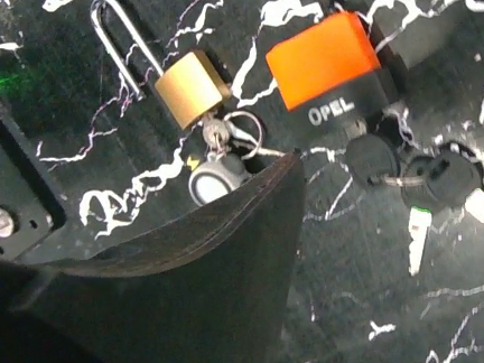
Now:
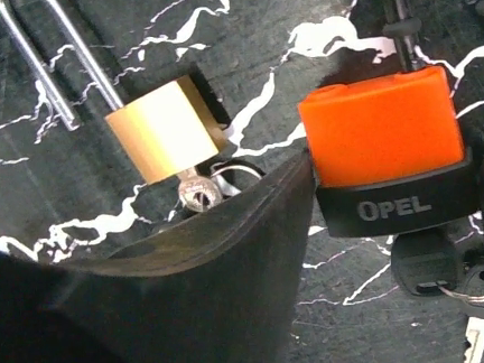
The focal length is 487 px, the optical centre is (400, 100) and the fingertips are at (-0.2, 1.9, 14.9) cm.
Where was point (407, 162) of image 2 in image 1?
[334, 76]
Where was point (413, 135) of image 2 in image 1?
[331, 58]
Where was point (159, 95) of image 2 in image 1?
[183, 62]
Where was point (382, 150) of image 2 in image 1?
[313, 72]
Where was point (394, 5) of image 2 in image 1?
out of view
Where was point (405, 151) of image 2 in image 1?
[327, 71]
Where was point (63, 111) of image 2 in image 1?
[134, 91]
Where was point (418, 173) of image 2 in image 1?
[341, 81]
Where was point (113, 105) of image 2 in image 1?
[160, 77]
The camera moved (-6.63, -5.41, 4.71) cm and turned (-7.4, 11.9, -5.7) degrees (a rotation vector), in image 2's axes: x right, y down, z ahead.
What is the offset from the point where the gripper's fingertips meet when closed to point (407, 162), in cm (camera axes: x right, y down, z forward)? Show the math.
Same point in image 1: (334, 76)
Lens distortion: small
Corrected for the turn = (334, 76) rotated by (7.4, -11.9, 5.7) degrees = (231, -3)
Parallax in x = 231 - 407 = -176 px
Pixels from centre = 231 - 400 = -169 px
Depth = (focal length * move right - pixels from centre * move ahead) / parallax = (487 * (-6.63) - (-169) * 4.71) / (-176) = (-3228.81 - (-795.99)) / (-176) = -2432.82 / (-176) = 13.8 cm
Right of the camera = (x - centre x) * depth / focal length = (407 - 400) * 13.8 / 487 = 0.2 cm
Down from the camera = (y - centre y) * depth / focal length = (162 - 100) * 13.8 / 487 = 1.8 cm
Offset = (right, down, depth) - fingertips = (0.2, 1.8, 13.8) - (-0.2, 1.9, 14.9) = (0.4, -0.1, -1.1) cm
Is that point where the fingertips would close? yes
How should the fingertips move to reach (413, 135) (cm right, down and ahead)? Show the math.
Same point in image 1: (331, 58)
Lens distortion: small
Corrected for the turn = (331, 58) rotated by (7.4, -11.9, 5.7) degrees = (229, -23)
Parallax in x = 229 - 413 = -184 px
Pixels from centre = 229 - 400 = -171 px
Depth = (focal length * move right - pixels from centre * move ahead) / parallax = (487 * (-6.63) - (-171) * 4.71) / (-184) = (-3228.81 - (-805.41)) / (-184) = -2423.4 / (-184) = 13.2 cm
Right of the camera = (x - centre x) * depth / focal length = (413 - 400) * 13.2 / 487 = 0.4 cm
Down from the camera = (y - centre y) * depth / focal length = (135 - 100) * 13.2 / 487 = 0.9 cm
Offset = (right, down, depth) - fingertips = (0.4, 0.9, 13.2) - (-0.2, 1.9, 14.9) = (0.6, -1.0, -1.7) cm
Is that point where the fingertips would close? no
